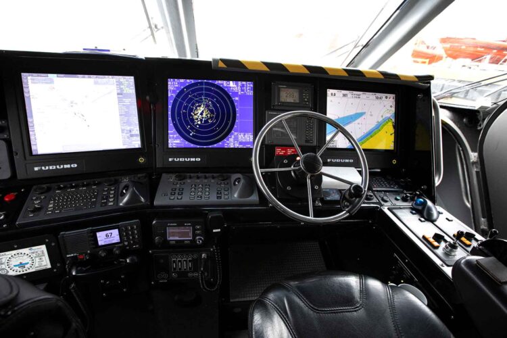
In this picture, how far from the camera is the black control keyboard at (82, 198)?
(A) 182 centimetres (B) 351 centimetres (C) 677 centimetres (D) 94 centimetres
D
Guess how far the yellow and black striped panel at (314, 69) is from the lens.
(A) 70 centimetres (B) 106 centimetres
B
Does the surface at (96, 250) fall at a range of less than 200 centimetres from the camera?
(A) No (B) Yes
B
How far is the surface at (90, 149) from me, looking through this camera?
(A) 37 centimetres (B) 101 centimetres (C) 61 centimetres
B
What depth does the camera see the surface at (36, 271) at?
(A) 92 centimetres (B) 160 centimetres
A
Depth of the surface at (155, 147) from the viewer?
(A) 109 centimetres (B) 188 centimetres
A
